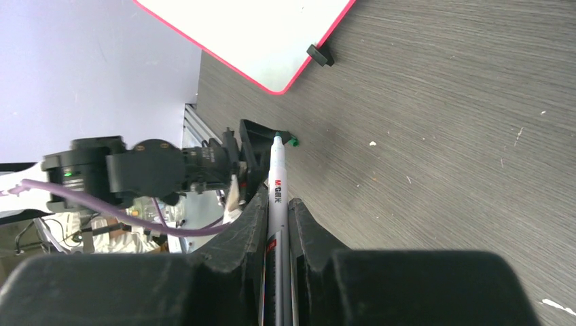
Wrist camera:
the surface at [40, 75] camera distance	0.676 m
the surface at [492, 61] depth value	0.263 m
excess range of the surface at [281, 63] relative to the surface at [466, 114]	0.152 m
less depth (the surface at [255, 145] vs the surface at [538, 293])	the surface at [538, 293]
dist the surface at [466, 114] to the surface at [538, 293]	0.172 m
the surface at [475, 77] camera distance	0.275 m
